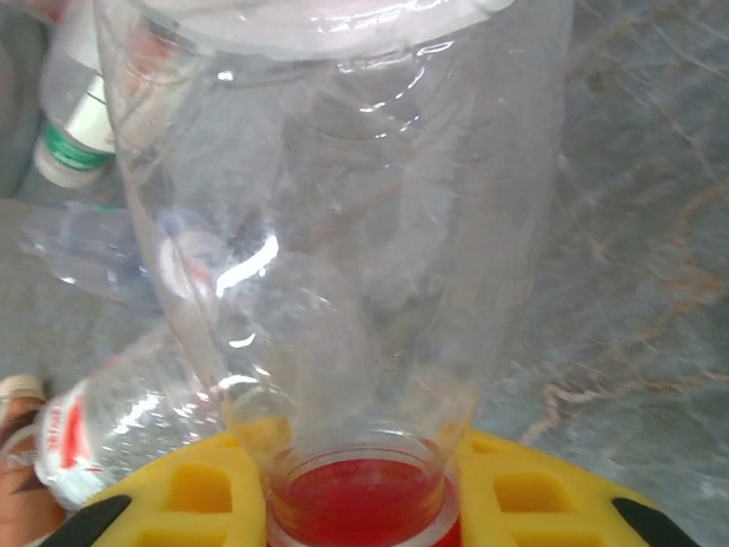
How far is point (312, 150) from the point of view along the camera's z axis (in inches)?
7.47

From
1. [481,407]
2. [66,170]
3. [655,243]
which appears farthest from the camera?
[66,170]

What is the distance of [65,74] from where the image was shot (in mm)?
250

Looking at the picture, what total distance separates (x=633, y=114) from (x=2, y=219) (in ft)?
2.181

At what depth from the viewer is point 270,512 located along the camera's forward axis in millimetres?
63

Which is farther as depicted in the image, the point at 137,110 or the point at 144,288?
the point at 137,110

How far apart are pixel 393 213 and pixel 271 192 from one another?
0.195 feet

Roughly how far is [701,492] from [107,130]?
1.026 ft

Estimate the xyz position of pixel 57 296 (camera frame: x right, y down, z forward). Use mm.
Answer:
(-271, 20, 405)

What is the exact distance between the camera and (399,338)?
154 millimetres

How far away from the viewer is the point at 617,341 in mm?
121

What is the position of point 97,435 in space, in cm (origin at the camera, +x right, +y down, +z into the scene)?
(-10.3, 6.2, 17.6)

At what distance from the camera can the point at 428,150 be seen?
0.163 meters

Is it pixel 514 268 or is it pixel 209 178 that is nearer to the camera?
pixel 514 268

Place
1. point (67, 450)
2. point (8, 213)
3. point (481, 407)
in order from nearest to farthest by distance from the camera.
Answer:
point (481, 407)
point (67, 450)
point (8, 213)

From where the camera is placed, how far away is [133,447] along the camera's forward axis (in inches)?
6.64

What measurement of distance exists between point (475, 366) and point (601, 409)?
3.8cm

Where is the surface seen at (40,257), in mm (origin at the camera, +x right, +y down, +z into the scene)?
(-192, -9, 273)

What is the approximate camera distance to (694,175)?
0.113m

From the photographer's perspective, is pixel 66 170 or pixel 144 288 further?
pixel 66 170

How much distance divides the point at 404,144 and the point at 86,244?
0.573 ft

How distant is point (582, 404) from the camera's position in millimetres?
125

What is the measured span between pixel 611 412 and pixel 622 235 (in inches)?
1.85
